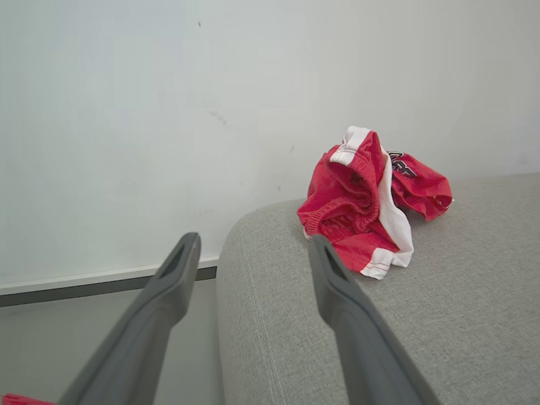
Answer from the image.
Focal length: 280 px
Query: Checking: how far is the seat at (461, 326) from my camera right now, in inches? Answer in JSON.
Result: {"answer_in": 8.1}
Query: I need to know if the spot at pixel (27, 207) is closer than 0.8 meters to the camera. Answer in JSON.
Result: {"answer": true}
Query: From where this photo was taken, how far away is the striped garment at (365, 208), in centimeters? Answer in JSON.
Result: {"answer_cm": 29.6}
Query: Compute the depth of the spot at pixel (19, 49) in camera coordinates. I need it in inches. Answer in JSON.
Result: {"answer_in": 17.7}
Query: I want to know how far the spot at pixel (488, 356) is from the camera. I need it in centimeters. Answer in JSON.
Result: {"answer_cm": 18.4}
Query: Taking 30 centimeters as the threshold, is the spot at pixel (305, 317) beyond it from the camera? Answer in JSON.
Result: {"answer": false}
